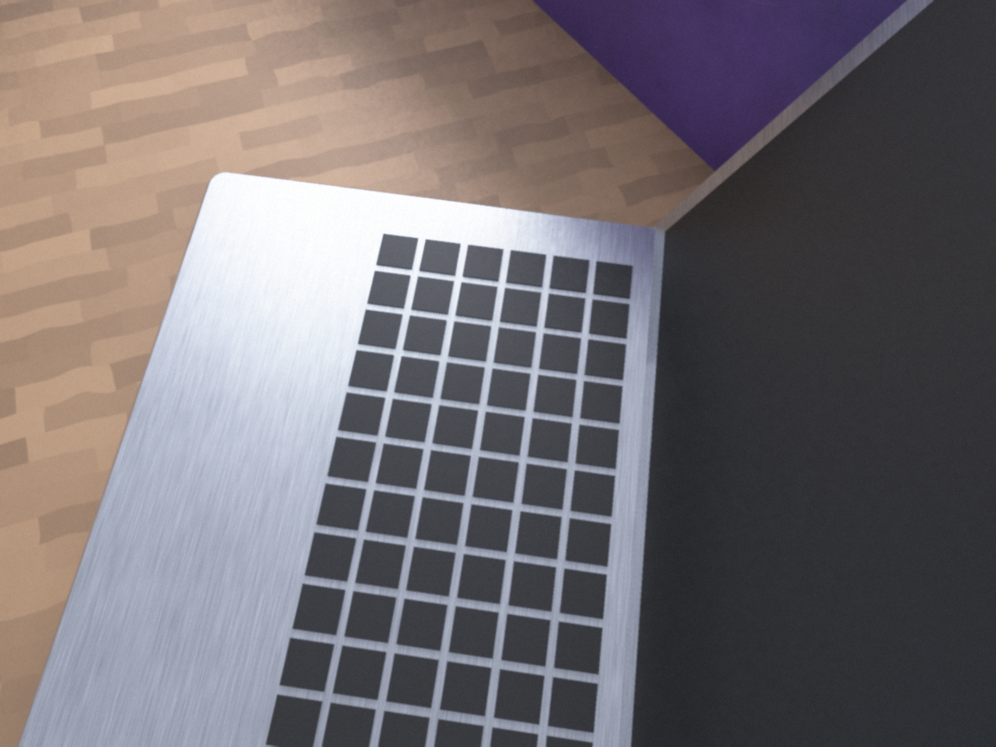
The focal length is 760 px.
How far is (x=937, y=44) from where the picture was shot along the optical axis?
0.206 meters

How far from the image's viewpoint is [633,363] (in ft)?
1.042

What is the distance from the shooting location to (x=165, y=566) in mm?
283

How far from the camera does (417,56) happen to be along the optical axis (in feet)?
1.289

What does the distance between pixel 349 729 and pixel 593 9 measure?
33.3 centimetres

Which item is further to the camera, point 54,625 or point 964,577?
point 54,625

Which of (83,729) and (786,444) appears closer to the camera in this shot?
(786,444)

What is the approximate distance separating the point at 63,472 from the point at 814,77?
0.332 m

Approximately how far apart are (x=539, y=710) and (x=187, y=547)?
0.142 metres

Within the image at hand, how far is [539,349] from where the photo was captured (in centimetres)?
31.9

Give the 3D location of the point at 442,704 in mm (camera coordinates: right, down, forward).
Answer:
(-19, 115, 267)

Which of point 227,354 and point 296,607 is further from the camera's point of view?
point 227,354

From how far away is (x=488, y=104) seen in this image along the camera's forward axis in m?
0.382

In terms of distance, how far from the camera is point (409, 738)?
262 mm

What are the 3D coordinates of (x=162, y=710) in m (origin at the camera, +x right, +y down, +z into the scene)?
(-0.116, 0.117, 0.265)

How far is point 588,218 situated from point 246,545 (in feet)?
0.656

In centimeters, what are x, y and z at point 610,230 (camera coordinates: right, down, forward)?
(5.0, -6.4, 34.2)

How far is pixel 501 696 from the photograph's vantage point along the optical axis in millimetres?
268

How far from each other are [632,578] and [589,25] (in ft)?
0.881

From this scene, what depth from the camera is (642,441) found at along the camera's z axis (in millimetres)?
304

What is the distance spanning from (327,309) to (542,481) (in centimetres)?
11.7

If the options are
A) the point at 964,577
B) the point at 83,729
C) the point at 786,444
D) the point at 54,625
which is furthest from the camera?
the point at 54,625

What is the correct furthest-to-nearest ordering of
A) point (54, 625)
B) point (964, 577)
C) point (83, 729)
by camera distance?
point (54, 625)
point (83, 729)
point (964, 577)
